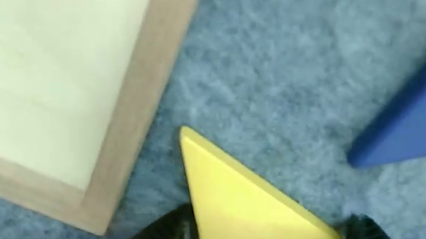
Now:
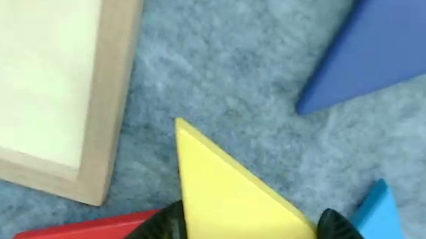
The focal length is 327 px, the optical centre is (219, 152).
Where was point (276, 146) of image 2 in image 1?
[316, 192]
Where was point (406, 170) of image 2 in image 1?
out of view
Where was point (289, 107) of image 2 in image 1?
[338, 154]
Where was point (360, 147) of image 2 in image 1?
[406, 206]
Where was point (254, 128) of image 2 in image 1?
[294, 172]
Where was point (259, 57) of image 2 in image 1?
[314, 96]
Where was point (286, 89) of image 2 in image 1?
[339, 135]
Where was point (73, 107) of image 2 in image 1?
[89, 124]
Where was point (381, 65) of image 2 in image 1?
out of view
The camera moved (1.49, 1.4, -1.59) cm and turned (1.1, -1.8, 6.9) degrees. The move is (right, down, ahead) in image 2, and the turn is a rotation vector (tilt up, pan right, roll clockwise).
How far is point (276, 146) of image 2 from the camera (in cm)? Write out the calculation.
Same point in image 1: (316, 192)
Lens distortion: small
Corrected for the turn = (316, 192) rotated by (-1.1, 1.8, -6.9) degrees = (332, 186)
Parallax in x = 332 - 276 = 56 px
Pixels from centre = 332 - 219 = 113 px
Depth = (focal length * move right - pixels from centre * move ahead) / parallax = (327 * 1.49 - 113 * (-1.59)) / 56 = (487.23 - (-179.67)) / 56 = 666.9 / 56 = 11.9 cm
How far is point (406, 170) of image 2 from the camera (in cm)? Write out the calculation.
Same point in image 1: out of view, so can't triangulate
Depth by eye ~ 12.6 cm
